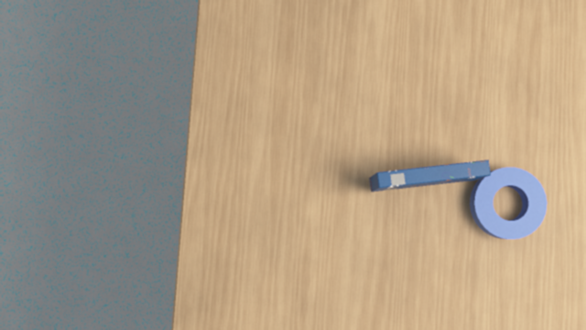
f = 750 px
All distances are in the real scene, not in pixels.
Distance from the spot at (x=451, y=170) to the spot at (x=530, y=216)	3.9 in
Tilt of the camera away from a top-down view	5 degrees
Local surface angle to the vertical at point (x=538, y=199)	90 degrees
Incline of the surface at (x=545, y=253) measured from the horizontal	0 degrees
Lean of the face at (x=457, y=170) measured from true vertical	90 degrees
